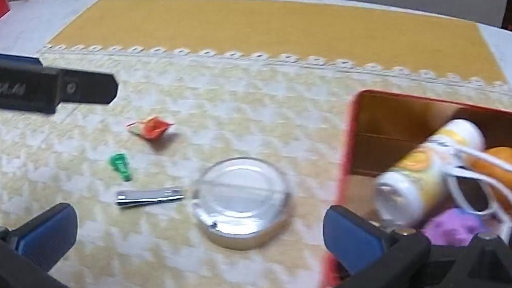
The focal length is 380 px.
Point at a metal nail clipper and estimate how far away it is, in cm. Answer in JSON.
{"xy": [150, 197], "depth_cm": 31.7}
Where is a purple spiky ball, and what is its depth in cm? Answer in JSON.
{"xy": [453, 228], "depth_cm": 19.6}
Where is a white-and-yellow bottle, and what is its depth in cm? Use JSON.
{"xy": [421, 169], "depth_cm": 23.7}
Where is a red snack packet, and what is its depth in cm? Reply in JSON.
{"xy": [151, 126], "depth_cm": 36.3}
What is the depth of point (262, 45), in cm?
48.4
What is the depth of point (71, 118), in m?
0.426
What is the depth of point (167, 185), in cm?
33.3
